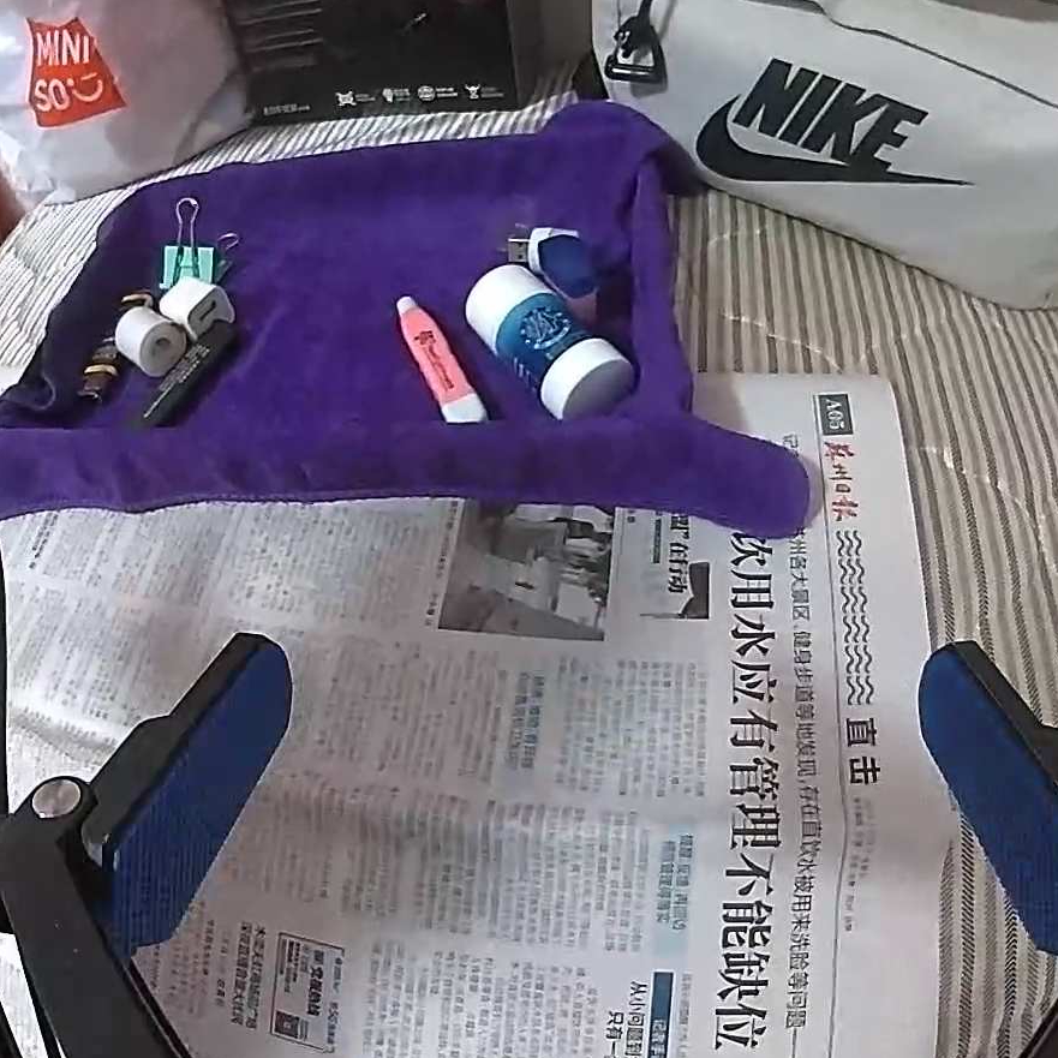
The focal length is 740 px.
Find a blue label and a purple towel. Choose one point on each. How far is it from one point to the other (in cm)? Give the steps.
Blue label: at (535, 332), depth ≈ 29.0 cm
Purple towel: at (322, 407), depth ≈ 31.5 cm
Gap across the image ≈ 10.3 cm
Depth gap = 31.5 − 29.0 = 2.5 cm
Distance = √(gap across the image² + depth gap²) = √(10.3² + 2.5²) = 10.6 cm
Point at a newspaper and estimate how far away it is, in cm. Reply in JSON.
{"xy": [575, 873], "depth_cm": 19.8}
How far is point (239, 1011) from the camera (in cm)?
16.2
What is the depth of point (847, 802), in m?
0.206
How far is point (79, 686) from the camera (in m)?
0.232
